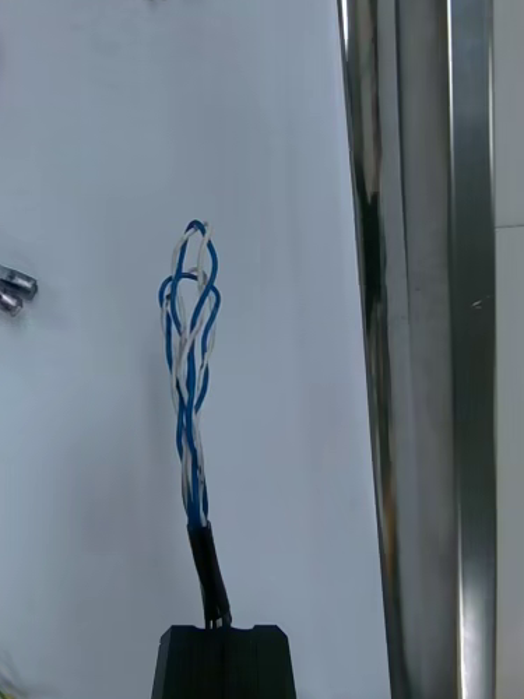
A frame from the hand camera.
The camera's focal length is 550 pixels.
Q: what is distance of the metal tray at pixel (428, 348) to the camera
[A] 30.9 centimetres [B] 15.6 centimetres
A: B
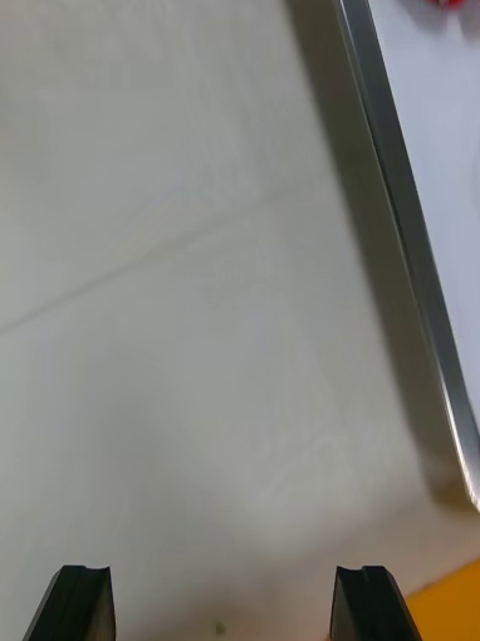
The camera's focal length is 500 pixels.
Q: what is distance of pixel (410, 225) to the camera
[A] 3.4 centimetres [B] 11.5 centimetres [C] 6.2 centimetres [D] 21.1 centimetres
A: D
